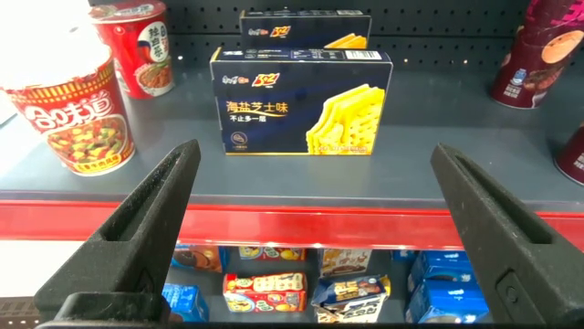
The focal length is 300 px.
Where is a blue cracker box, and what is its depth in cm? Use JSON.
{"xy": [301, 96], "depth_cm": 27.7}
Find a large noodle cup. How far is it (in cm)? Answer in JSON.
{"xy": [74, 110], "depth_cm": 24.4}
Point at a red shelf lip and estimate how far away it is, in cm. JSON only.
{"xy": [311, 227], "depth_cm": 27.6}
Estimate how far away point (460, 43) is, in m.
0.480
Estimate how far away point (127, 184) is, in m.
0.286
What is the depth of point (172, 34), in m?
0.494
